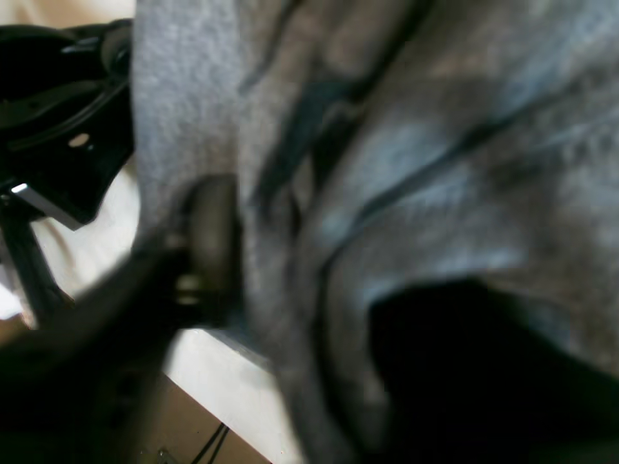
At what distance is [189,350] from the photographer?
212mm

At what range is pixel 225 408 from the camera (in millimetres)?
213

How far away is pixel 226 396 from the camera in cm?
20.9

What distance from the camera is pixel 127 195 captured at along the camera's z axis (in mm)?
197

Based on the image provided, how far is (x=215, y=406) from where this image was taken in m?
0.217

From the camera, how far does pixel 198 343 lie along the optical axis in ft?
0.680

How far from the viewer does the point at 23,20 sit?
0.188 m

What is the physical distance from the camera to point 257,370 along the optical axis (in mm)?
193

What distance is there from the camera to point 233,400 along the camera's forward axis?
8.18 inches
